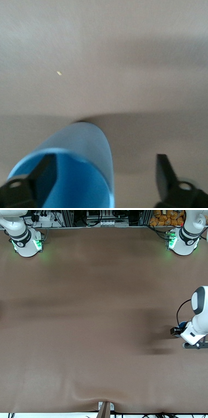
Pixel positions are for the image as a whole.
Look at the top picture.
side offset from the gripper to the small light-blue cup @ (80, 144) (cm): 2.2 to the left
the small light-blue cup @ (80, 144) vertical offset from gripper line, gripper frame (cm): 1.6 up
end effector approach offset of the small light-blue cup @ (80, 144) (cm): 1.2
